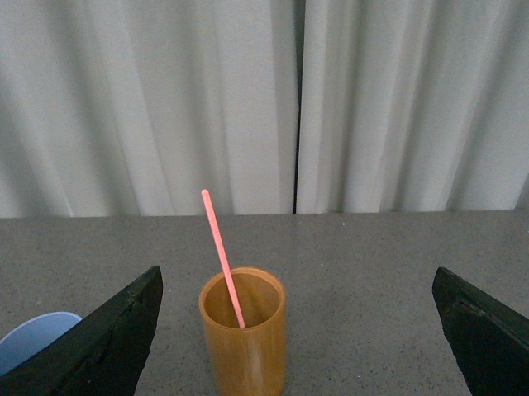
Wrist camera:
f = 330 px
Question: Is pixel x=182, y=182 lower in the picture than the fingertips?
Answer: no

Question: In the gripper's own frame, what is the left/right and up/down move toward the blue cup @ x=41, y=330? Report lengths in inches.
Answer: left by 8.7 inches, then down by 7.6 inches

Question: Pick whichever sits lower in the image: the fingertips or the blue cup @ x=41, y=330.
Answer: the blue cup @ x=41, y=330

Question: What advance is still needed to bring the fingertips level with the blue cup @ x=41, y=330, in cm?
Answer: 13.1 centimetres

